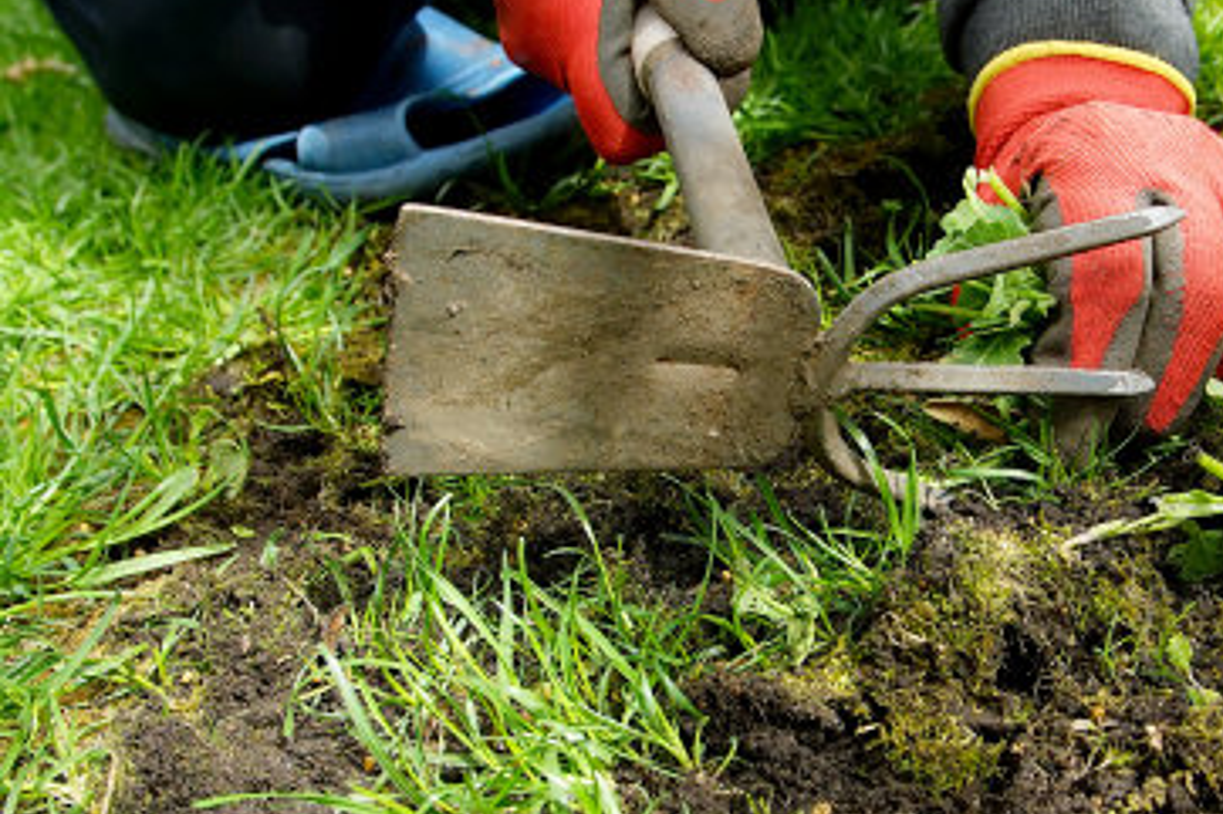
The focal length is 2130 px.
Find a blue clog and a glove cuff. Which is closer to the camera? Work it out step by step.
Blue clog: pixel (410, 123), depth ≈ 96.8 cm
Glove cuff: pixel (1069, 86), depth ≈ 75.0 cm
Depths: 75.0 < 96.8
Closer to the camera: glove cuff
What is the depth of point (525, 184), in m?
0.933
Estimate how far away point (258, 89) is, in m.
0.969
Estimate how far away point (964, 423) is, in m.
0.727
